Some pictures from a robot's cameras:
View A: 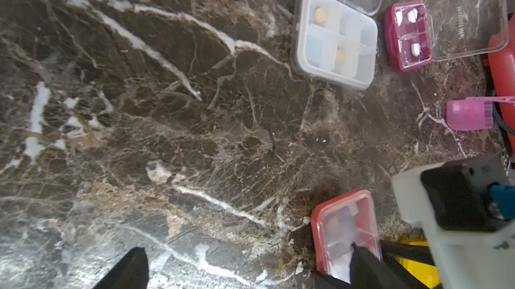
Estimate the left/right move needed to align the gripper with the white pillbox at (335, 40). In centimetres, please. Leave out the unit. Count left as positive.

-7.6

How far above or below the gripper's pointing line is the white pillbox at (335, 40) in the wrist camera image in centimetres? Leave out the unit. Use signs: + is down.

-4.9

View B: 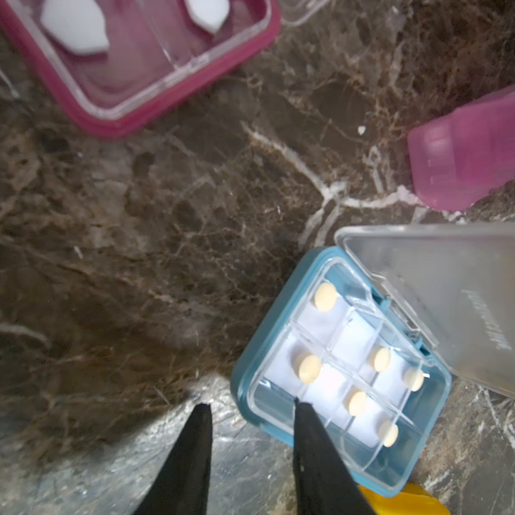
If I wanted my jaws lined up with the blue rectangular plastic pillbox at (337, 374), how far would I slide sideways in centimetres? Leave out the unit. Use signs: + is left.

-3.9

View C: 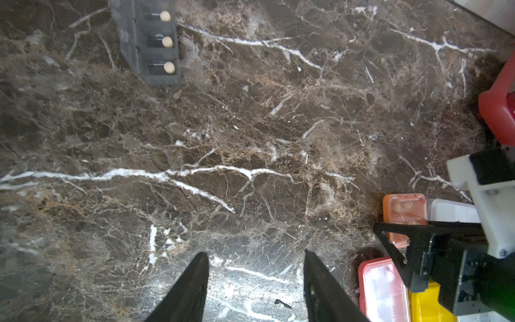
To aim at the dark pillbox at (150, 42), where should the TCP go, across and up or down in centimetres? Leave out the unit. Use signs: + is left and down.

[12.2, -11.0]

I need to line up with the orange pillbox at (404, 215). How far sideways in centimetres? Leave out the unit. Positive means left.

-21.1

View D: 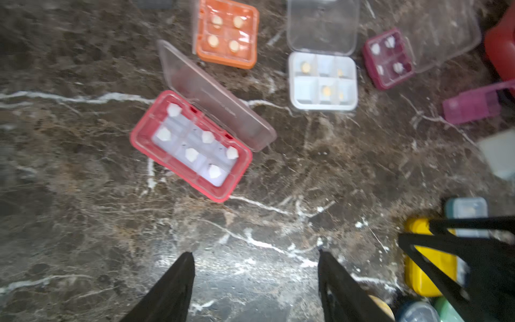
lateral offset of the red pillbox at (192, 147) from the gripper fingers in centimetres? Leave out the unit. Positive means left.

7.0

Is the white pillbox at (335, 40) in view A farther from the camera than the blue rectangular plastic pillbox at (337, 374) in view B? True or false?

true

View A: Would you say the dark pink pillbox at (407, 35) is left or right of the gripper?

right

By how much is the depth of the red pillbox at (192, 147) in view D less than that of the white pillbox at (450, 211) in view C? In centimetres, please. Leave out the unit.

7.1

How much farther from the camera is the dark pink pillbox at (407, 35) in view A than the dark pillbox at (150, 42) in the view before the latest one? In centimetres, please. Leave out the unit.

7.4

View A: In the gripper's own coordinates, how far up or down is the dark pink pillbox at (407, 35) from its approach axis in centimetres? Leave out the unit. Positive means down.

-4.0

